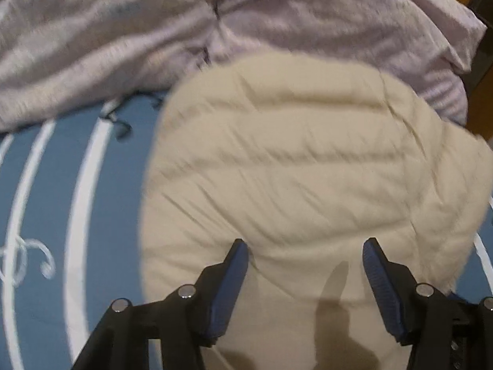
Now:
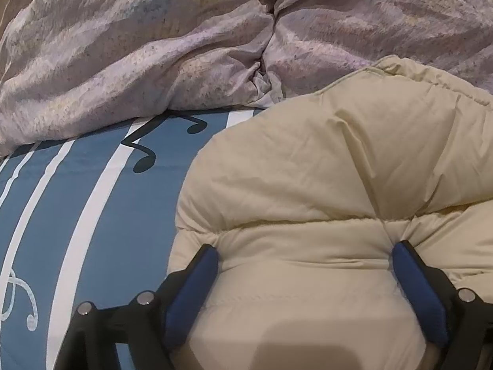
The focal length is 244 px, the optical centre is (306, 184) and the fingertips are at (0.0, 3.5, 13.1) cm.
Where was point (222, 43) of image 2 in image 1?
[178, 38]
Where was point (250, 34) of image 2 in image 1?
[199, 30]
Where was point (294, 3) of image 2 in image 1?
[234, 7]
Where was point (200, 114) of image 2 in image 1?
[159, 92]
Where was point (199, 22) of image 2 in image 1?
[160, 21]
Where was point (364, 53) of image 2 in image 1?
[281, 47]
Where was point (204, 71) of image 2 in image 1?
[165, 61]
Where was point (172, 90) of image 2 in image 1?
[139, 76]
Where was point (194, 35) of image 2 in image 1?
[157, 34]
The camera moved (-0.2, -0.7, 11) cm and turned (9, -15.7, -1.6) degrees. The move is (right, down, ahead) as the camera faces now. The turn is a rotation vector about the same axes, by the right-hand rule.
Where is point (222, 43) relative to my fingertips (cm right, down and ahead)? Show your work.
Same point in image 1: (178, 38)
Lens distortion: too large to triangulate
Depth ≈ 22.4 cm
Right of the camera ≈ -9.2 cm
Down from the camera ≈ -15.5 cm
Offset = (right, down, depth) - fingertips = (-9.2, -15.5, 22.4) - (0.0, 3.5, 13.1) = (-9.2, -19.0, 9.3) cm
Is that point where the fingertips would close? no
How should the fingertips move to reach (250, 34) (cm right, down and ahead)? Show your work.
Same point in image 1: (199, 30)
Lens distortion: too large to triangulate
Depth ≈ 23.7 cm
Right of the camera ≈ -6.4 cm
Down from the camera ≈ -17.2 cm
Offset = (right, down, depth) - fingertips = (-6.4, -17.2, 23.7) - (0.0, 3.5, 13.1) = (-6.4, -20.7, 10.6) cm
Is that point where the fingertips would close? no
